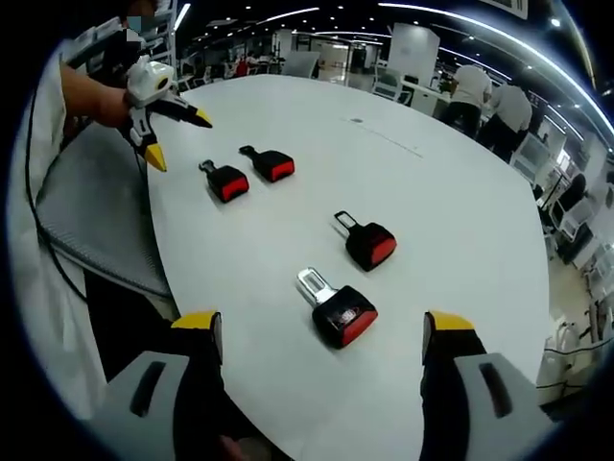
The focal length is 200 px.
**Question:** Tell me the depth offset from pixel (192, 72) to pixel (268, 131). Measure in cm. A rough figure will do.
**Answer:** -232 centimeters.

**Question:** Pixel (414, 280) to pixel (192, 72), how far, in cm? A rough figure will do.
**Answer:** 505 centimeters.

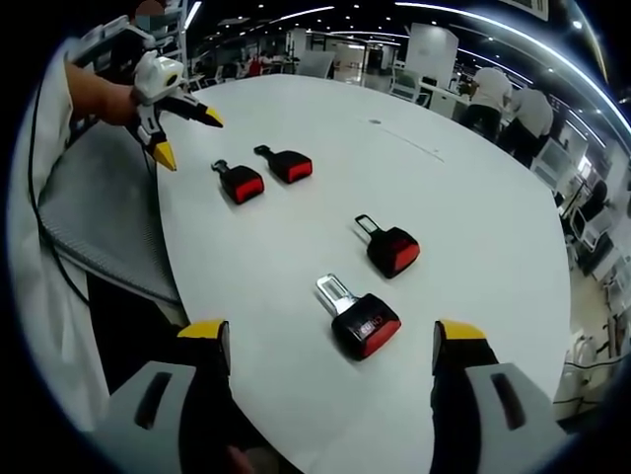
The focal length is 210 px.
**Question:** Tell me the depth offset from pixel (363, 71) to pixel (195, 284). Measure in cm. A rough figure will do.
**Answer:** -305 centimeters.

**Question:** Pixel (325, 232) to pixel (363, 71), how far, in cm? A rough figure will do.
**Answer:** 455 centimeters.

